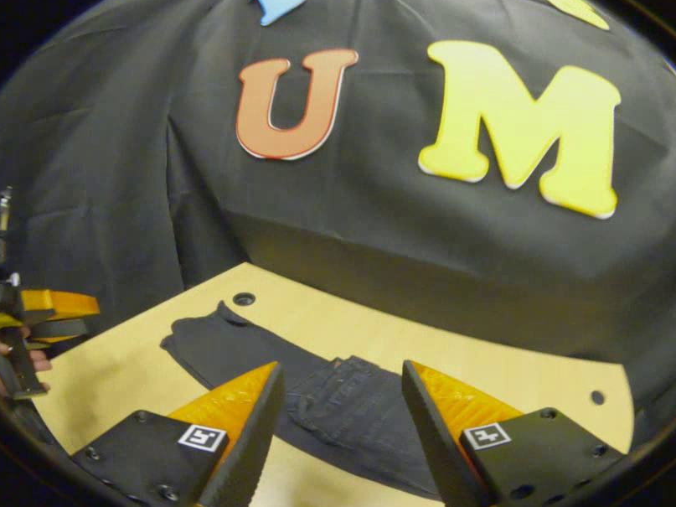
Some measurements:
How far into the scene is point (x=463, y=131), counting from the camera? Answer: 34.3 centimetres
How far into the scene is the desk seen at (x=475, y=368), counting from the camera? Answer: 41.5 centimetres
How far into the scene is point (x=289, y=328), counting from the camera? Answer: 50.0 centimetres
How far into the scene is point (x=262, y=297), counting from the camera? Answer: 58.6 centimetres
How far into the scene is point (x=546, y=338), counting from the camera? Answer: 40.0 centimetres
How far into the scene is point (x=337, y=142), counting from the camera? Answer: 45.0 centimetres
